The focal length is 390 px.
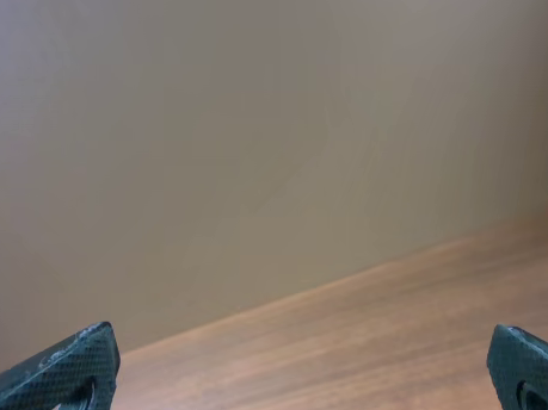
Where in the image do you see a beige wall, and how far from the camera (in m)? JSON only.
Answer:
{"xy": [293, 131], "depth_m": 0.591}

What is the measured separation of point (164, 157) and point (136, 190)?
0.250 feet

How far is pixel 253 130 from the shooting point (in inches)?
23.58

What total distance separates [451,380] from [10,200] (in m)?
0.73

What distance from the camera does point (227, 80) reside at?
579 mm

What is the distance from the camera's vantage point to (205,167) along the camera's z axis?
0.63 m

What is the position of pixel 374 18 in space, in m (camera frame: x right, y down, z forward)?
(0.139, -0.259, 0.521)

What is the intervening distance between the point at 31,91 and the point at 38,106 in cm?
2.4

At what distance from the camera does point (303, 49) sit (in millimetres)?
549

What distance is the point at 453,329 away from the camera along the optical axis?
0.44 m

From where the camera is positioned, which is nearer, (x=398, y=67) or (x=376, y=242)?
(x=398, y=67)

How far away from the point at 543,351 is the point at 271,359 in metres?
0.53

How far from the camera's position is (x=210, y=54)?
0.57 m

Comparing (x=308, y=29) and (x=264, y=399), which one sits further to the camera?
(x=308, y=29)

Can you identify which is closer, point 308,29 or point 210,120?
point 308,29

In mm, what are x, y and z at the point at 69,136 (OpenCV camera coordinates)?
(-321, -109, 644)

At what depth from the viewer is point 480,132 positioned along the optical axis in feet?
1.82

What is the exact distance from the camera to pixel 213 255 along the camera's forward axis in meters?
0.69
